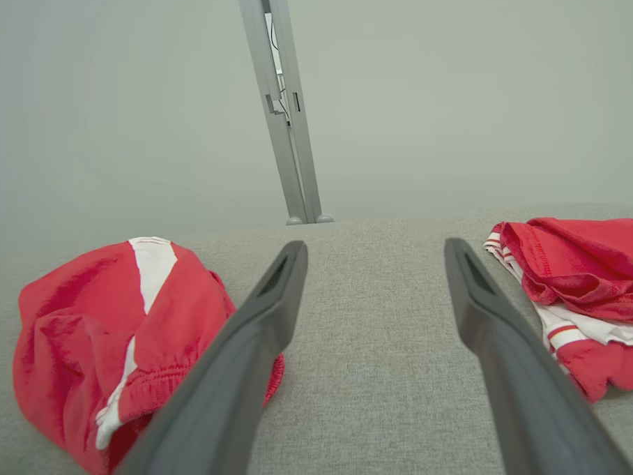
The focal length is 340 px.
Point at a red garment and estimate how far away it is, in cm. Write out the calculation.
Location: (129, 308)
Edge pixels: (34, 424), (172, 244)
Apparent span = √((172 − 34)² + (424 − 244)²) = 227 px
Physical span ≈ 19.4 cm
Distance from the camera = focal length × physical span ÷ apparent span = 340 × 19.4 ÷ 227 = 29.1 cm
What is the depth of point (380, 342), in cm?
25.8
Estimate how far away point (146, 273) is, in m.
0.328
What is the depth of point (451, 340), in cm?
25.5
